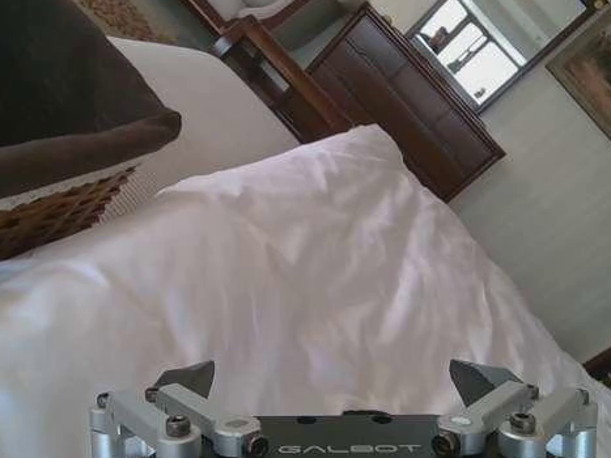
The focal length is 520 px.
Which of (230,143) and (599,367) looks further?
(599,367)

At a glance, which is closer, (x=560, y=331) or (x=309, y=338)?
(x=309, y=338)

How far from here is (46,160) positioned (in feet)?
1.022

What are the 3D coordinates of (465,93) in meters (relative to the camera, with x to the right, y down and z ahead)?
(1.001, -0.848, 3.281)

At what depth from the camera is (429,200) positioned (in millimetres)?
1425

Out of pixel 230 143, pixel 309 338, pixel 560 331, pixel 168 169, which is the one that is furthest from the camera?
pixel 560 331

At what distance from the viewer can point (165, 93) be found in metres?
1.083

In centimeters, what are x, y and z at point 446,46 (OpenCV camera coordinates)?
(87.1, -112.5, 323.5)

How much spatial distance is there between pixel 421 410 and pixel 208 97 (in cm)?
94.3

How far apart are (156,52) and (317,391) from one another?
1.034m

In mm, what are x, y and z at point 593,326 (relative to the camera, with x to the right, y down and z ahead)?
(1955, 665, 3465)

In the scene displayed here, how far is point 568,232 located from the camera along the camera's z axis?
3.367 m

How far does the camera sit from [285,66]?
1.610 metres

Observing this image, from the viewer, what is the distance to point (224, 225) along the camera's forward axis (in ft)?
1.404

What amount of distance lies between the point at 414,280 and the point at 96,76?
53.3cm

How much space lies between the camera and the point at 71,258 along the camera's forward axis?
0.941 feet

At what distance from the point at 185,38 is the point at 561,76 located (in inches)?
88.60

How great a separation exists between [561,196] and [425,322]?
302.6cm

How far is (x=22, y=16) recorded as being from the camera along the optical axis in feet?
1.571

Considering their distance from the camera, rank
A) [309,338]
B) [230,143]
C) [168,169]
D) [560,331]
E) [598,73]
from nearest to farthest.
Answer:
[309,338], [168,169], [230,143], [598,73], [560,331]

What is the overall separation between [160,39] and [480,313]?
2292 millimetres

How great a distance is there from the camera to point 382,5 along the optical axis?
3.291 metres

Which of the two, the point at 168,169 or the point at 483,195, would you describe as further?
the point at 483,195
